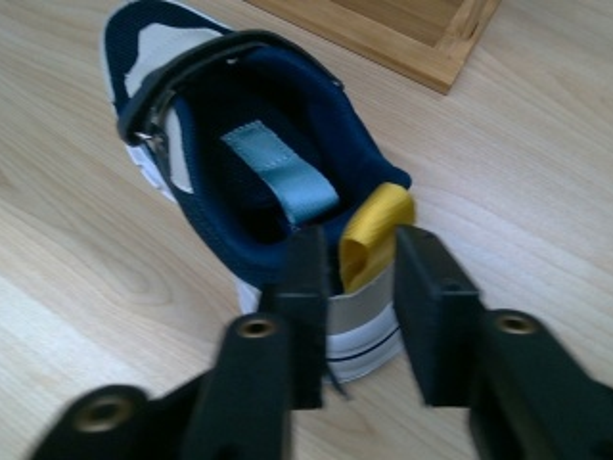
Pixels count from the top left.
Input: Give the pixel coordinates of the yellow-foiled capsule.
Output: Not in frame
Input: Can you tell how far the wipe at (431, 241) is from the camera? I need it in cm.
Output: Not in view
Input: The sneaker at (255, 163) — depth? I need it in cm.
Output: 17.1
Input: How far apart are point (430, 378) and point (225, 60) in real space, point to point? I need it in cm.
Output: 13.0
